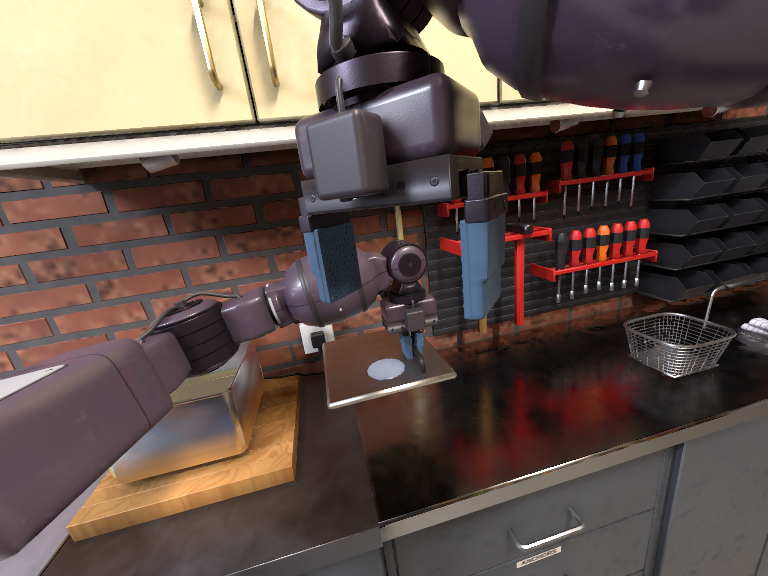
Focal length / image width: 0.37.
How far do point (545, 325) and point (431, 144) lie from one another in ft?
3.422

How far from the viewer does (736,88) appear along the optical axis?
0.101m

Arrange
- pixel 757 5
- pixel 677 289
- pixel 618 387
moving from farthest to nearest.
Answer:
1. pixel 677 289
2. pixel 618 387
3. pixel 757 5

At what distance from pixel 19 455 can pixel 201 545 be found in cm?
35.3

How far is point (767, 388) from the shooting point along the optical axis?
63.4 centimetres

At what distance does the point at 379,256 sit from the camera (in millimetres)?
511

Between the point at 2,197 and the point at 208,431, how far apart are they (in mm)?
651

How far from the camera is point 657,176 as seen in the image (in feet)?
3.040

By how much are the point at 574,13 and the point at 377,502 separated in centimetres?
59.6

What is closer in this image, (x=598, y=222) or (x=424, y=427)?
(x=424, y=427)

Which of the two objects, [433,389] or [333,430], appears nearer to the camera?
[333,430]

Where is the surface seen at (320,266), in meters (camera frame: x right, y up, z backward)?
(-0.043, 0.015, -0.210)

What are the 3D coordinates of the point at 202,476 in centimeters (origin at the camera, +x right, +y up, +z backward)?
(-32.4, -33.6, -55.1)

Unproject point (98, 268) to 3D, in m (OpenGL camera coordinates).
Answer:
(-0.649, 0.044, -0.702)

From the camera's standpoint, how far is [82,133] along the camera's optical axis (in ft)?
1.412

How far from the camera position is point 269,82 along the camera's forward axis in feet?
1.514

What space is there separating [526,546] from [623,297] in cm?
88.5

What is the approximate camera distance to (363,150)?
5.32 inches

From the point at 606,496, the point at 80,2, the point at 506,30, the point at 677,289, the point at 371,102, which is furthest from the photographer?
the point at 677,289

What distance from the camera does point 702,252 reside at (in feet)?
3.085

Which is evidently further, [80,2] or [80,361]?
[80,2]

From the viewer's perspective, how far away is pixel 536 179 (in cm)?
80.0

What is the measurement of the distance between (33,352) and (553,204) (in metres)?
1.373
